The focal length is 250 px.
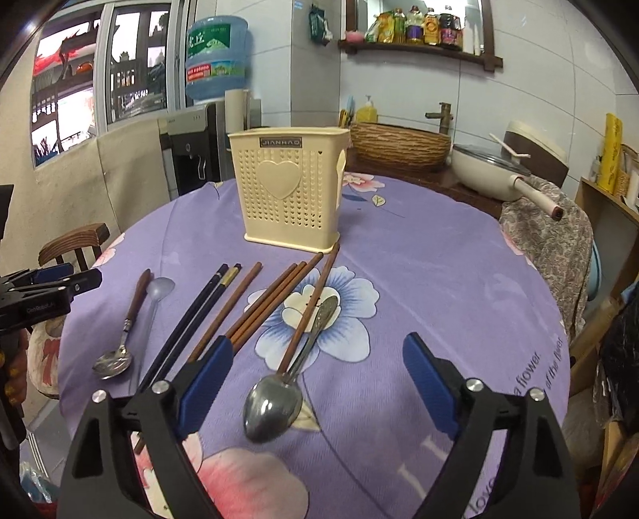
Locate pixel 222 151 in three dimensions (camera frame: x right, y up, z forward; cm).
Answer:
(-36.0, 44.3, 78.5)

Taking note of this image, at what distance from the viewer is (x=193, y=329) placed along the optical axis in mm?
209

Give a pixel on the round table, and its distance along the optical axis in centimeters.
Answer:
[439, 280], 26.3 centimeters

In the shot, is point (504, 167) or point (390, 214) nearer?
point (390, 214)

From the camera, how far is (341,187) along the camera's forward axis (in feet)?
0.94

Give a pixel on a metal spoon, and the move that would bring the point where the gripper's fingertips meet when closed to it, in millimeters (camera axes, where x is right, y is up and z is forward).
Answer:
(280, 395), offset (-29, -51, 25)

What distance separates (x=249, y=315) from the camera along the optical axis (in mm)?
225

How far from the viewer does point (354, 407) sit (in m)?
0.15

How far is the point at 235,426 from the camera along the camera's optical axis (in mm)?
140

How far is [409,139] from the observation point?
0.64 metres

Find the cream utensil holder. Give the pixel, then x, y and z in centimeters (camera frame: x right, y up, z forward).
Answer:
(290, 188), at (-3.4, 9.6, 27.5)

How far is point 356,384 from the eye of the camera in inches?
6.65

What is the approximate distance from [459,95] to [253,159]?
3.432 feet

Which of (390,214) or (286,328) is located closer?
(286,328)

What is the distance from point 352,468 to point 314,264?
0.22 m

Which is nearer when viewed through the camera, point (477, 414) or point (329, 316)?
point (477, 414)

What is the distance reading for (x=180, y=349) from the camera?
0.624 feet

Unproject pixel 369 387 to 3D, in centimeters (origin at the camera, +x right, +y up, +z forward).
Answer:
(3.7, -8.7, 16.6)

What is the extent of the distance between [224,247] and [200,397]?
0.930ft

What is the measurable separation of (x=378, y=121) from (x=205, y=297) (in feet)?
3.75
